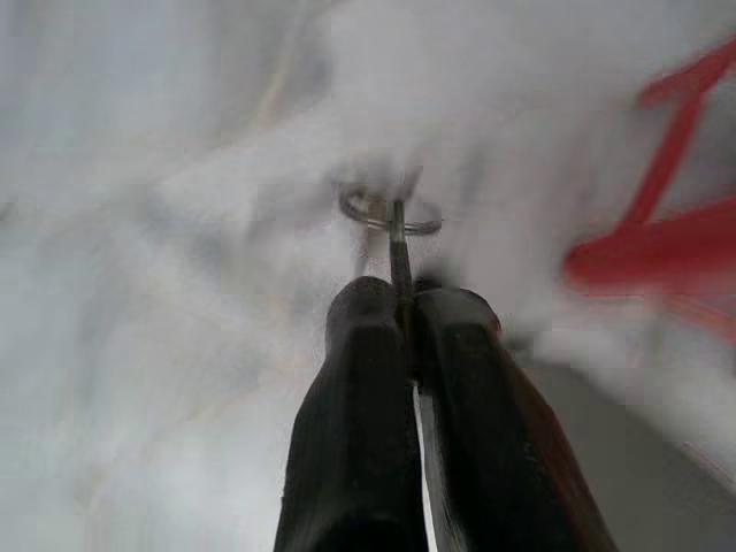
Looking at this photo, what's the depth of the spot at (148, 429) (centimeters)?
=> 63.5 cm
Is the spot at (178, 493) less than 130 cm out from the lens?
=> yes
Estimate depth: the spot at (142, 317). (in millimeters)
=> 639 mm
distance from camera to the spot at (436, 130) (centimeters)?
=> 64.7 cm
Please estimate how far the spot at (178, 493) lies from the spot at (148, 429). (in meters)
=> 0.097 m
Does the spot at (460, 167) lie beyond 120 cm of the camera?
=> no
